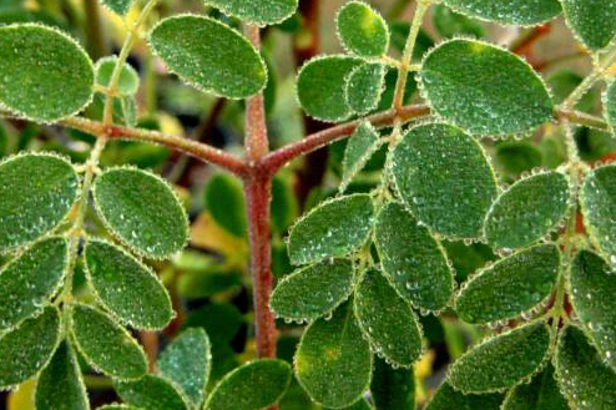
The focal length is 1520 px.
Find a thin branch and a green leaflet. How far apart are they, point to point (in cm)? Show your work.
Thin branch: at (85, 128), depth ≈ 22.7 cm
Green leaflet: at (484, 89), depth ≈ 20.9 cm
Offset in the image plane ≈ 5.7 cm
Depth offset = 22.7 - 20.9 = 1.8 cm
Straight-line distance = √(offset in the image plane² + depth offset²) = √(5.7² + 1.8²) = 6.0 cm
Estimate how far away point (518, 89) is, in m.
0.208
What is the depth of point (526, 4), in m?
0.216
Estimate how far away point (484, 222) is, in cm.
20.4
